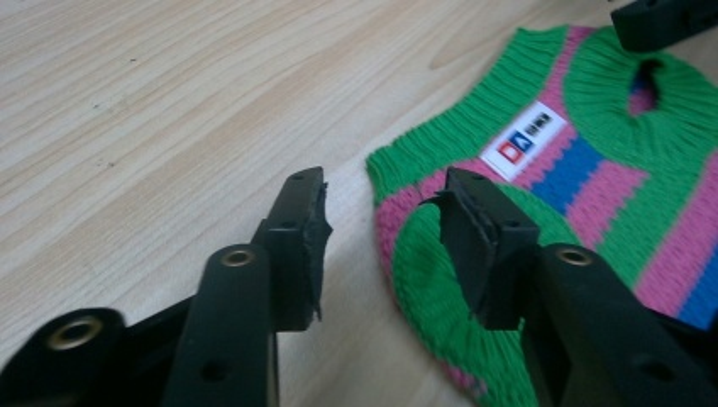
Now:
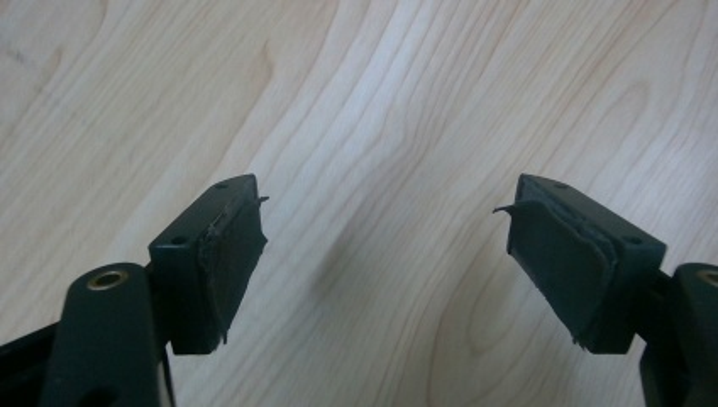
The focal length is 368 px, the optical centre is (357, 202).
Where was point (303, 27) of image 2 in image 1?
out of view
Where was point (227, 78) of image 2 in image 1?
out of view
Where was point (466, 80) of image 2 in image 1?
out of view
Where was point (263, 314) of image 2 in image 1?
out of view
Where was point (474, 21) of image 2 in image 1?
out of view
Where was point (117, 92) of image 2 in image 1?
out of view
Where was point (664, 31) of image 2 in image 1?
out of view
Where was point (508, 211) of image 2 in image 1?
on the gripper
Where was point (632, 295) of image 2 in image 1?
on the gripper
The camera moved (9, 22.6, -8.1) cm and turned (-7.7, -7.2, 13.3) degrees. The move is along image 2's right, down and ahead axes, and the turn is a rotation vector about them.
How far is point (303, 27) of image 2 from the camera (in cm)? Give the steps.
In image 1: out of view, so can't triangulate
Depth: about 15.5 cm
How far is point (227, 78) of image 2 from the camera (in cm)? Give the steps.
In image 1: out of view, so can't triangulate
Depth: about 15.4 cm
